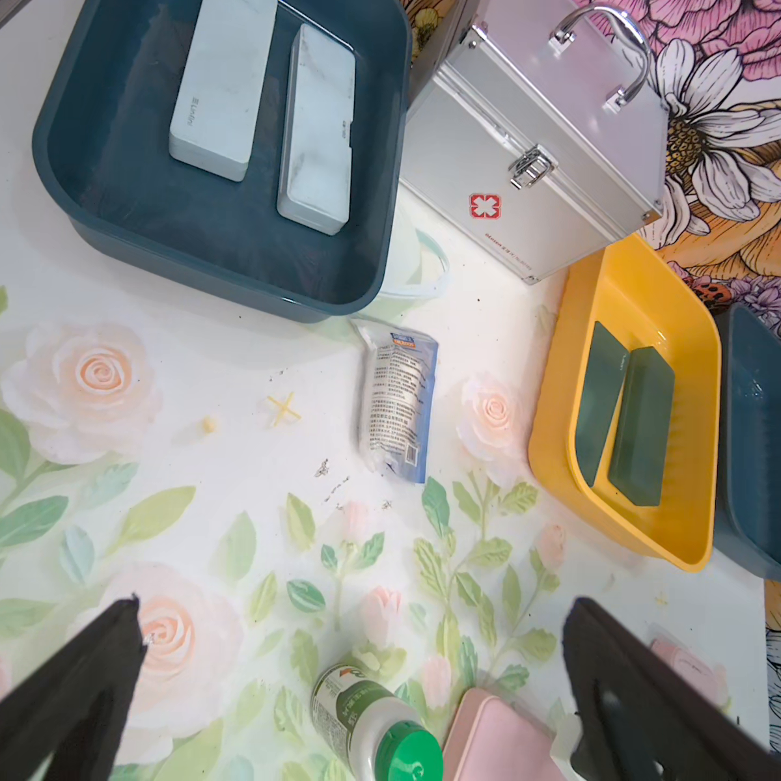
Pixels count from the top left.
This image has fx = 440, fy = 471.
* **gripper advance to level with the bottle located at x=369, y=725:** 0.090 m
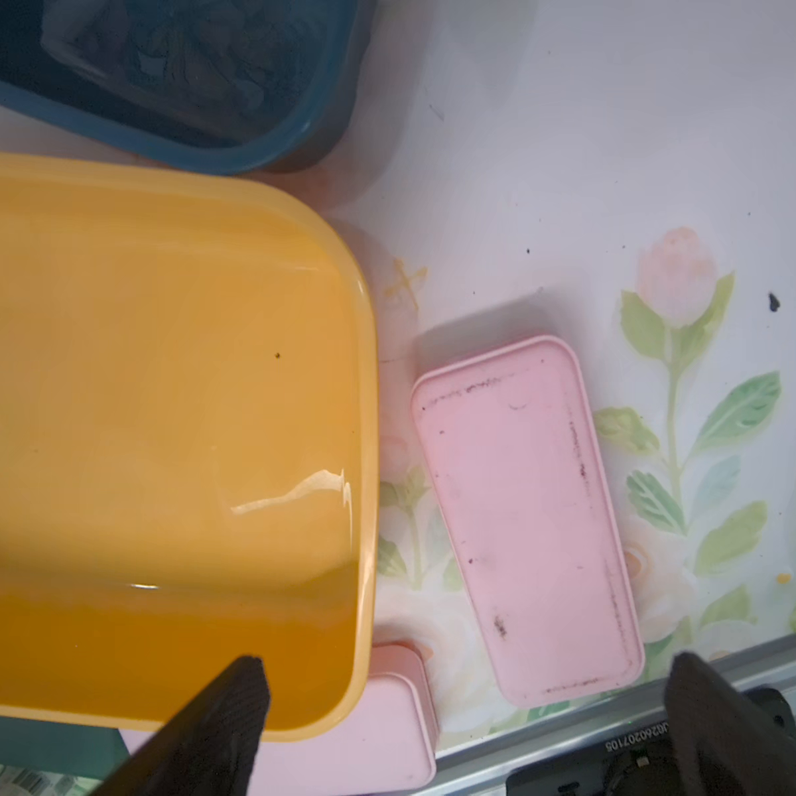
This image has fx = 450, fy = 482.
* **gripper advance to level with the yellow bin located at x=111, y=366:** 0.172 m
